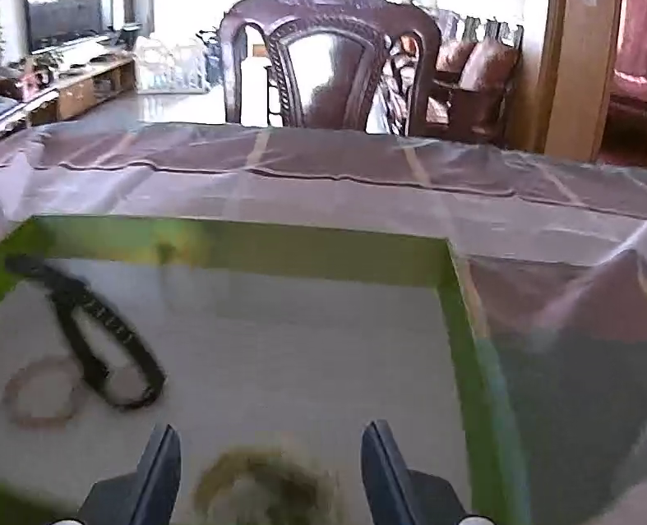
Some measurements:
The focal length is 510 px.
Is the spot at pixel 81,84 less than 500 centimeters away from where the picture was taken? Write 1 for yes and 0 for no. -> 1
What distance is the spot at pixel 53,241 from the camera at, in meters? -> 0.315
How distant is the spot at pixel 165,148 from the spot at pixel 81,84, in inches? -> 143.6
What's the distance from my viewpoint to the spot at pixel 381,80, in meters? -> 0.980
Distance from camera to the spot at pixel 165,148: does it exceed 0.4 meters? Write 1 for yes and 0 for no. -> 1
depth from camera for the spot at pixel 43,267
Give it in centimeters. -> 23.6
